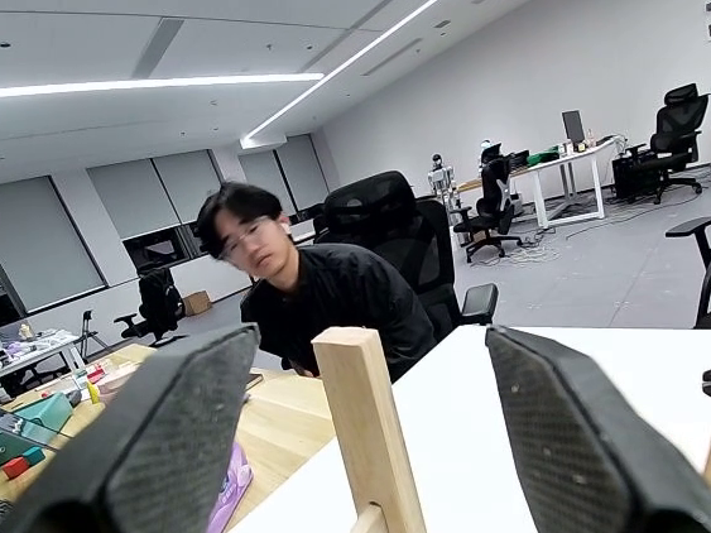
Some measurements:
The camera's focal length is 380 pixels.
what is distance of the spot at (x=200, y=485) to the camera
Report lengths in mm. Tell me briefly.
Along the camera's viewing axis, the spot at (x=200, y=485) is 67 mm out.
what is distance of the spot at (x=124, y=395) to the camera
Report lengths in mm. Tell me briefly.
Along the camera's viewing axis, the spot at (x=124, y=395) is 61 mm out.
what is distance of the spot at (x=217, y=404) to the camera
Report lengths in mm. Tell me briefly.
Along the camera's viewing axis, the spot at (x=217, y=404) is 76 mm out.
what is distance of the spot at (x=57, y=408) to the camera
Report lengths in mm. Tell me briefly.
Along the camera's viewing axis, the spot at (x=57, y=408) is 1010 mm out.
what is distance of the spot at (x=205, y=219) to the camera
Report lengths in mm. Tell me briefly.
Along the camera's viewing axis, the spot at (x=205, y=219) is 887 mm out.
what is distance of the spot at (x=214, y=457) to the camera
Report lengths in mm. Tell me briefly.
Along the camera's viewing axis, the spot at (x=214, y=457) is 73 mm out.
